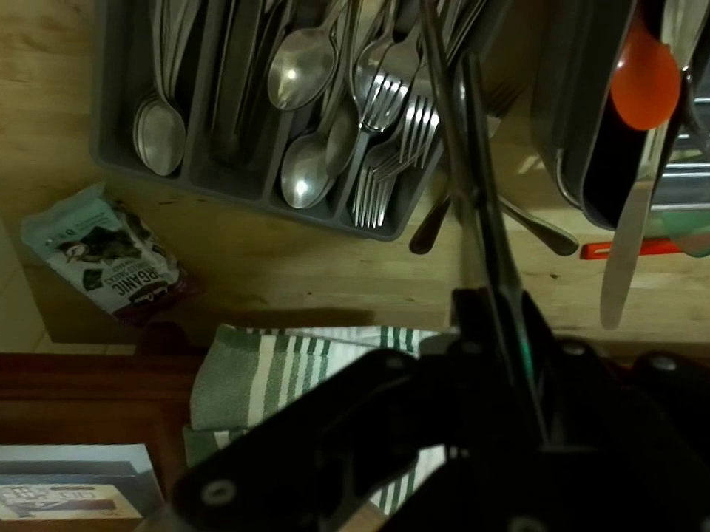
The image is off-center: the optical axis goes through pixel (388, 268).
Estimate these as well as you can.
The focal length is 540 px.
**What translation vector, in centimeters, points from the camera to the packet? Axes: x forward, y left, z up.**
(47.0, 25.8, 2.5)

